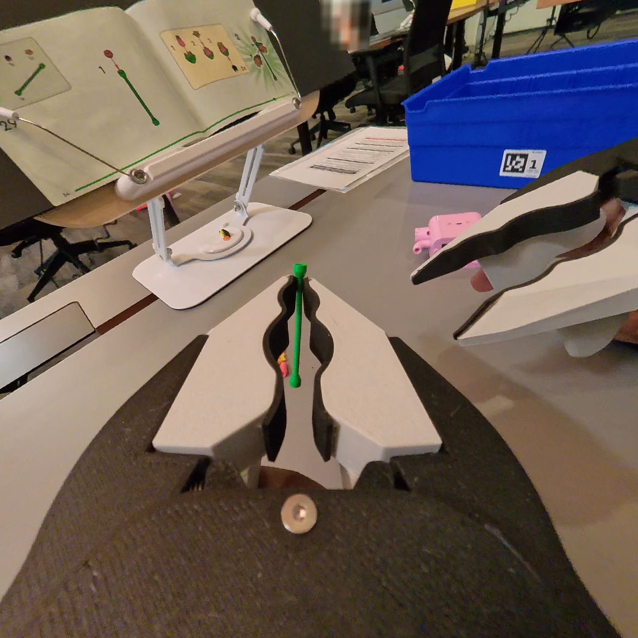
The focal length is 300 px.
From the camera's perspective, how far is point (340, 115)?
11.939ft

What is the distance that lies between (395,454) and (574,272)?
11.4 centimetres

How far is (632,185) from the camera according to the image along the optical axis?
14.9 cm

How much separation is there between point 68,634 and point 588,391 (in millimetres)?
249

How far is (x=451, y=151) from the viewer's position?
38.3 cm

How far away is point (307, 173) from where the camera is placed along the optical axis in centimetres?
55.3

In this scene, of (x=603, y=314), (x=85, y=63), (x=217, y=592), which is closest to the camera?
(x=217, y=592)

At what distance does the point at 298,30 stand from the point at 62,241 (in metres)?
1.977

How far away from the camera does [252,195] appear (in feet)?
1.729

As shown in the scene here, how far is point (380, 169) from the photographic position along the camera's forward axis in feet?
1.641

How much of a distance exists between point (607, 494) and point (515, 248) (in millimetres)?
131

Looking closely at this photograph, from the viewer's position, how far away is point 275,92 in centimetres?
30.1

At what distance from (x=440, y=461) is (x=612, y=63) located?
592 mm

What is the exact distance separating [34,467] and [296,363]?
22.8 cm

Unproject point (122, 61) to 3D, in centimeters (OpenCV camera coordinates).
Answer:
(-15.2, -19.9, 21.6)

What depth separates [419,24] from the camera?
1.616 metres

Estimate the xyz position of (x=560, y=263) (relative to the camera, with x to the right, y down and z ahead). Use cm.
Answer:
(10.0, -2.4, 13.0)

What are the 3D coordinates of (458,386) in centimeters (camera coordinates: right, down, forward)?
(9.3, 4.4, 20.9)

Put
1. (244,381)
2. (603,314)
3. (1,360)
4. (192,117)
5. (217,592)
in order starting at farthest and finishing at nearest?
(1,360) > (192,117) > (603,314) > (244,381) > (217,592)

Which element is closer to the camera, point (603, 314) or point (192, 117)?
point (603, 314)

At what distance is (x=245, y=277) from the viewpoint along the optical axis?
1.139 ft

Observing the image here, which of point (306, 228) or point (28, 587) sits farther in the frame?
point (306, 228)

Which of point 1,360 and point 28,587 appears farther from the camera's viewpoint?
point 1,360
